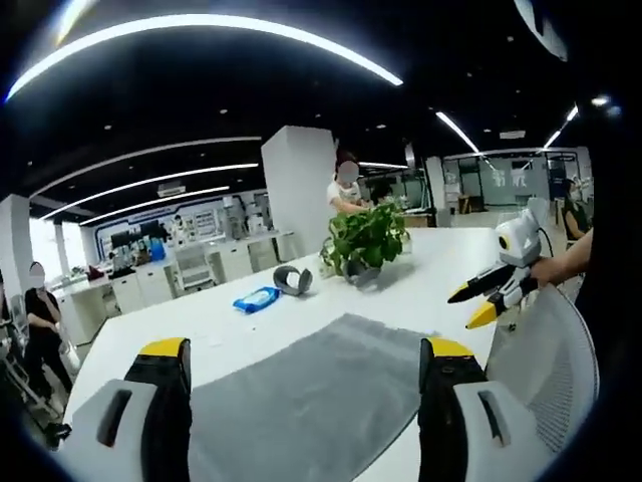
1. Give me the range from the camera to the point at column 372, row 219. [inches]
31.8in.
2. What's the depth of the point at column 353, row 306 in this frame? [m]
0.653m.
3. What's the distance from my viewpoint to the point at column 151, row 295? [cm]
202.0cm.
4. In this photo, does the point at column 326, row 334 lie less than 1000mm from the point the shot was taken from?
Yep.
